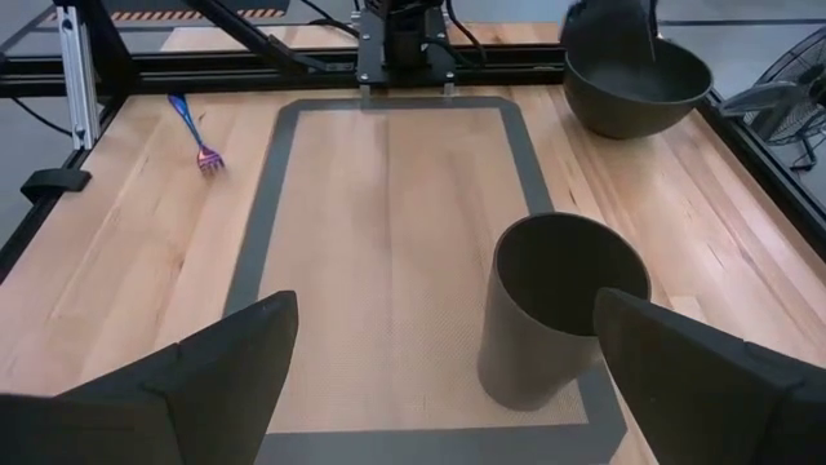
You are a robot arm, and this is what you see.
- Compute the depth of the dark bowl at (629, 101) in camera coordinates.
- 0.405 meters
- What left-right and up-down translation of the end effector aligns it with the dark bowl, leaving depth alone?
- 0.202 meters right, then 0.035 meters up
- Give the along-axis distance from the fingertip plane to the dark cup at (563, 257).
- 0.130 meters
